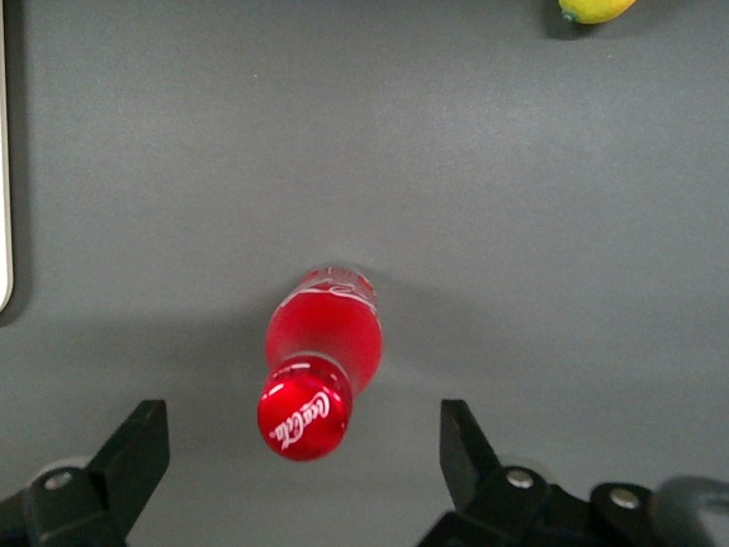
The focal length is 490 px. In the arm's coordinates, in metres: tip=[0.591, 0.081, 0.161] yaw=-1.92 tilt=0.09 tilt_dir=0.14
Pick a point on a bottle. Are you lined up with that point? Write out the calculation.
Bottle: at (325, 334)
Spot straight below the gripper: (298, 410)
Offset right in the image ≈ 0.007 m
Offset up in the image ≈ 0.019 m
Image right, in the arm's axes = (cos(yaw), sin(yaw)) = (cos(-1.92), sin(-1.92)) = (-0.342, -0.940)
Image up, in the arm's axes = (-sin(yaw), cos(yaw)) = (0.940, -0.342)
Move = offset right · image right + offset up · image up = 0.007 · (-0.342, -0.940) + 0.019 · (0.940, -0.342) = (0.015, -0.013) m
Target = tip + move = (0.591, 0.081) + (0.015, -0.013) = (0.606, 0.068) m
Distance to move = √(0.015² + (-0.013)²) = 0.01985 m
Lined up (within 0.02 m)? 0.01985 < 0.02, so yes
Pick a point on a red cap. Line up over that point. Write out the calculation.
Red cap: at (304, 404)
Spot straight below the gripper: (298, 410)
Offset right in the image ≈ 0.004 m
Offset up in the image ≈ 0.009 m
Image right, in the arm's axes = (cos(yaw), sin(yaw)) = (cos(-1.92), sin(-1.92)) = (-0.342, -0.940)
Image up, in the arm's axes = (-sin(yaw), cos(yaw)) = (0.940, -0.342)
Move = offset right · image right + offset up · image up = 0.004 · (-0.342, -0.940) + 0.009 · (0.940, -0.342) = (0.007, -0.007) m
Target = tip + move = (0.591, 0.081) + (0.007, -0.007) = (0.598, 0.074) m
Distance to move = √(0.007² + (-0.007)²) = 0.010 m
Lined up before moving (within 0.02 m)? 0.010 < 0.02, so yes
